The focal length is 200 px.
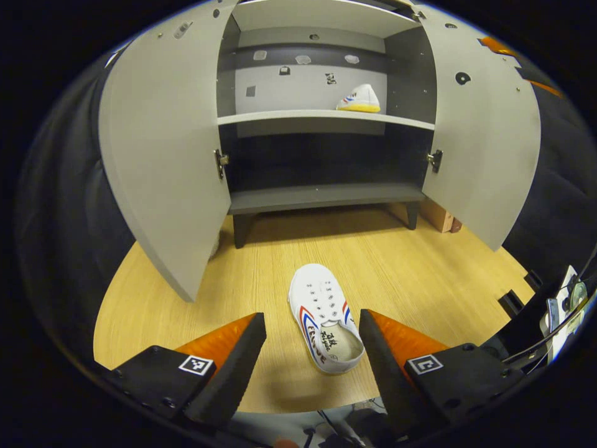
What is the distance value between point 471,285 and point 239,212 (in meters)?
0.534

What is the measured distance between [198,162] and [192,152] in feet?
0.078

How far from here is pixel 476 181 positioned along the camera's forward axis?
24.9 centimetres

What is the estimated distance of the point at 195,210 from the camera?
0.240 meters

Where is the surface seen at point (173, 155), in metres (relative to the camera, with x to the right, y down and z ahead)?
(-0.140, -0.087, 0.178)

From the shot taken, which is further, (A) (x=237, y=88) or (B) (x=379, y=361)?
(A) (x=237, y=88)

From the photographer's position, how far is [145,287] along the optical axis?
0.334 m

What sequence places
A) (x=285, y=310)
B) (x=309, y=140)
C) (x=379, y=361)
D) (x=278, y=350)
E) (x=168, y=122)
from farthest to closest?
(x=309, y=140) > (x=285, y=310) > (x=278, y=350) > (x=168, y=122) > (x=379, y=361)

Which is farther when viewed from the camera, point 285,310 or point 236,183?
point 236,183

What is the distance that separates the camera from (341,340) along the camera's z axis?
22.0 centimetres

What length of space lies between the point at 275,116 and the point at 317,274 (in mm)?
311

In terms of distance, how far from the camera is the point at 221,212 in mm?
337

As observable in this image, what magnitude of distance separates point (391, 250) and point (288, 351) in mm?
330

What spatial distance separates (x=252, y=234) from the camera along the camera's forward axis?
48.6cm

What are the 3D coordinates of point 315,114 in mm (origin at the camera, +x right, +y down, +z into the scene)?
(26, -213, 294)

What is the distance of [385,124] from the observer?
0.564m

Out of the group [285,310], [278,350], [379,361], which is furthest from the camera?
[285,310]

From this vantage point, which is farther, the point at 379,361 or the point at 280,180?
the point at 280,180

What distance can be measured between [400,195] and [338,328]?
362 mm

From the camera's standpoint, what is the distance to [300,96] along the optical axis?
509mm

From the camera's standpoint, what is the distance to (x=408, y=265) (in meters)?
0.374

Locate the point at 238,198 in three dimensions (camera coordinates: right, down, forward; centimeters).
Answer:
(-13.2, -6.2, 41.9)

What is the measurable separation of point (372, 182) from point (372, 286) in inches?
12.23
